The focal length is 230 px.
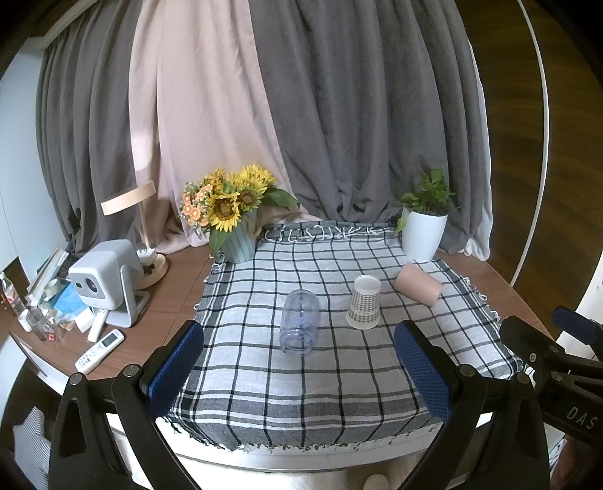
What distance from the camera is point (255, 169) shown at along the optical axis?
2.005ft

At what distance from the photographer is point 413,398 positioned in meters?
0.288

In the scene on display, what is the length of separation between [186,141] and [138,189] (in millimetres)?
209

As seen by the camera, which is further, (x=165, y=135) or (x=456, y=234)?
(x=456, y=234)

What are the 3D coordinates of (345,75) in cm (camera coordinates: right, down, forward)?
(13.5, -52.6, 51.7)

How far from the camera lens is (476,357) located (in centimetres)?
32.2

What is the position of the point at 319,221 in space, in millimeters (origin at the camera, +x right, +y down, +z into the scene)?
(70, -116, 783)

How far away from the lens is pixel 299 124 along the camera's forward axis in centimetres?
59.0

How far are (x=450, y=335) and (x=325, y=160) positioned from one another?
56.9 cm

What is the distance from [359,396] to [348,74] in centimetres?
78.6

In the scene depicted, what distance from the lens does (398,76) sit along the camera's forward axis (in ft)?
1.635

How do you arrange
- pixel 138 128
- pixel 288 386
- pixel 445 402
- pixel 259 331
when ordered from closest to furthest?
pixel 445 402 → pixel 288 386 → pixel 259 331 → pixel 138 128

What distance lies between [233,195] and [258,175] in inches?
5.40

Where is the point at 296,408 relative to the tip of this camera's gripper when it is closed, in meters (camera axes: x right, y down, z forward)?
(-0.003, 0.200, 0.169)

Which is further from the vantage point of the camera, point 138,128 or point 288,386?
point 138,128

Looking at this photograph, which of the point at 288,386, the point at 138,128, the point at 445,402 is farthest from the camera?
the point at 138,128

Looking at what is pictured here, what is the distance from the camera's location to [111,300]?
1.261 ft

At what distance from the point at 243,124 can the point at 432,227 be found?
2.001 feet

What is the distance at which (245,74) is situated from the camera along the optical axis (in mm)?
518

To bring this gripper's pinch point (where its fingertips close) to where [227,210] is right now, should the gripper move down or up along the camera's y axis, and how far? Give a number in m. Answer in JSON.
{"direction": "up", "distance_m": 0.140}

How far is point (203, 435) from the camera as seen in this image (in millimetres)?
281

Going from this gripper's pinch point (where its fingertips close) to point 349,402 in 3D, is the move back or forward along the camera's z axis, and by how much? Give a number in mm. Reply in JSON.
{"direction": "forward", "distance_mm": 171}

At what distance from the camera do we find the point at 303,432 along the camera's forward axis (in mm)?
273

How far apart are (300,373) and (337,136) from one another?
0.611m

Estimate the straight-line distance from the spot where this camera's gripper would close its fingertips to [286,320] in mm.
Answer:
350

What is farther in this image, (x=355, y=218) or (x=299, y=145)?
(x=355, y=218)

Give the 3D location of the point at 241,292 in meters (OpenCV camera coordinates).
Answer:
(-0.140, 0.091, 0.552)
